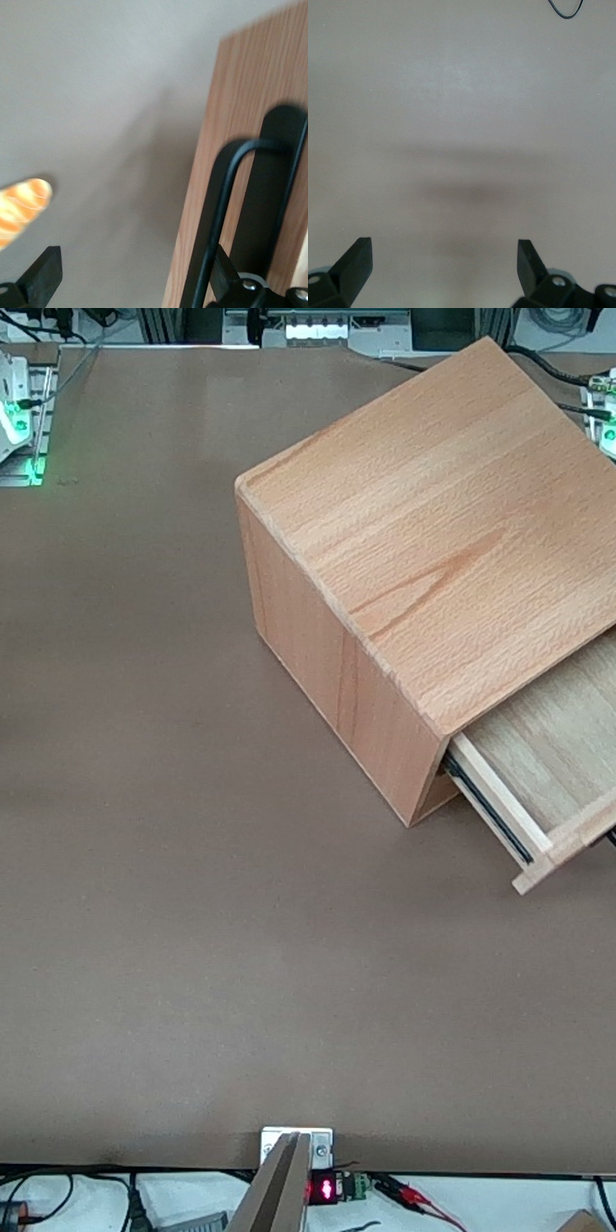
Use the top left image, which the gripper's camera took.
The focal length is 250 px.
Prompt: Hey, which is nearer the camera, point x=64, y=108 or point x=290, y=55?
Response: point x=290, y=55

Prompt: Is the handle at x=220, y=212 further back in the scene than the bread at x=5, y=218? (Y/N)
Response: N

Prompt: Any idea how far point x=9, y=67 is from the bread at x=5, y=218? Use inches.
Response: 7.7 in

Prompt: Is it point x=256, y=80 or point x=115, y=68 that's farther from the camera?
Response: point x=115, y=68

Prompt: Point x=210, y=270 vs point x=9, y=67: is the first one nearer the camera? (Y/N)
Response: Y

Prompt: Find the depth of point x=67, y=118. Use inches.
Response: 13.5 in

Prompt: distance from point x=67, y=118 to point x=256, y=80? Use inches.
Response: 10.3 in

